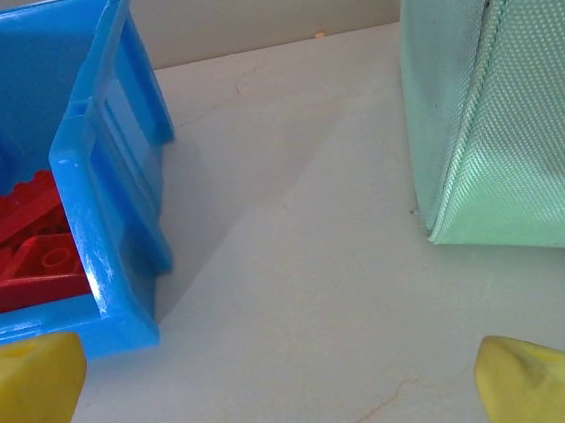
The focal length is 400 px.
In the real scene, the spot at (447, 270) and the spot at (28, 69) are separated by 32.1 centimeters, point to point.
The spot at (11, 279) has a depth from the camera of 18.0 centimeters.
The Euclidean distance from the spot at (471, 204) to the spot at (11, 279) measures 21.3 centimeters.
